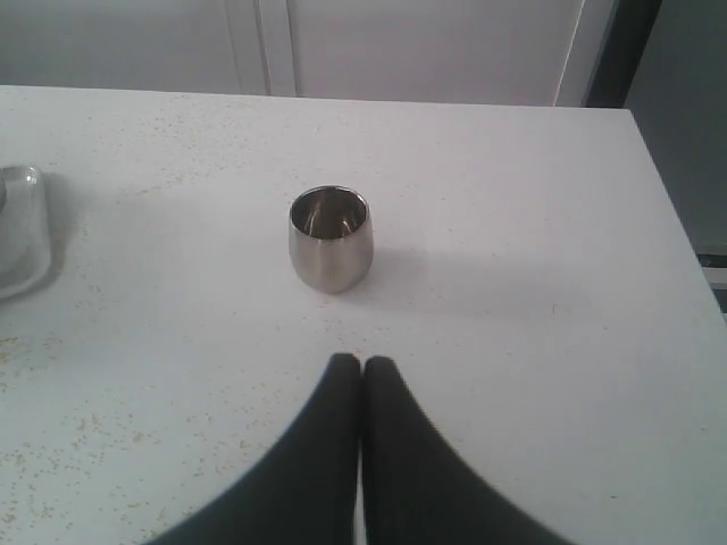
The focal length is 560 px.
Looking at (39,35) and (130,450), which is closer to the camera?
(130,450)

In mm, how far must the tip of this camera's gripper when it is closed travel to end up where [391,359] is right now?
333

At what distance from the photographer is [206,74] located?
115.6 centimetres

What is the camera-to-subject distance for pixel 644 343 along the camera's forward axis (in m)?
0.458

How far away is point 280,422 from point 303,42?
86.0 cm

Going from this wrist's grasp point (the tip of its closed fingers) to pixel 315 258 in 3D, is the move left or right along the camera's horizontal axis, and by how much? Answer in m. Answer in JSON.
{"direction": "left", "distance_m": 0.038}

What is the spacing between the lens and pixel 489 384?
0.435 meters

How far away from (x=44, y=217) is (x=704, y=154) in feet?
3.565

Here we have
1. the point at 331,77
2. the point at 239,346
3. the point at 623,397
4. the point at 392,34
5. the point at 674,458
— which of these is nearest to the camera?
the point at 674,458

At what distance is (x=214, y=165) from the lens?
63.4 centimetres

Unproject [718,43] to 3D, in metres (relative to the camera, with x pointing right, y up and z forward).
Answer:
(0.584, 0.338, 0.925)

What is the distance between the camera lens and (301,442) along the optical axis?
3.21 inches

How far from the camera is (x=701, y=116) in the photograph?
1012mm

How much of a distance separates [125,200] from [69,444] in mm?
272

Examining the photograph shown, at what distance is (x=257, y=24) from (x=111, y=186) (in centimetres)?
59.1

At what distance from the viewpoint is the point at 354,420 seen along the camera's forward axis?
0.090 metres

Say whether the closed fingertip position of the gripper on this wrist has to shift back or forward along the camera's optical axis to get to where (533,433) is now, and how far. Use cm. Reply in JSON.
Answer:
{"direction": "forward", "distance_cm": 28.8}

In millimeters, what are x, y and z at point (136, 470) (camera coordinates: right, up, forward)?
(-157, -154, 395)

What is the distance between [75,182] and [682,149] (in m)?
1.031

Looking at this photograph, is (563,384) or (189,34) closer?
(563,384)

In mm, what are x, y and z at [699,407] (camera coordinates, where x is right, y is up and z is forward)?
(250, -117, 420)

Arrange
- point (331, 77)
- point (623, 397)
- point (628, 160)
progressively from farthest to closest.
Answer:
point (331, 77)
point (628, 160)
point (623, 397)

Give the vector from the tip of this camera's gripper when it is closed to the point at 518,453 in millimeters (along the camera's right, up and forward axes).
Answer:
(111, -112, 277)

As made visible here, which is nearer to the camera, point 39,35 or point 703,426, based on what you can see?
point 703,426

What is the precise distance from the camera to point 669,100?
1.025 metres

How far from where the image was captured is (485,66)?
3.588ft

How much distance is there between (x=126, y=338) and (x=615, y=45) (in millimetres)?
956
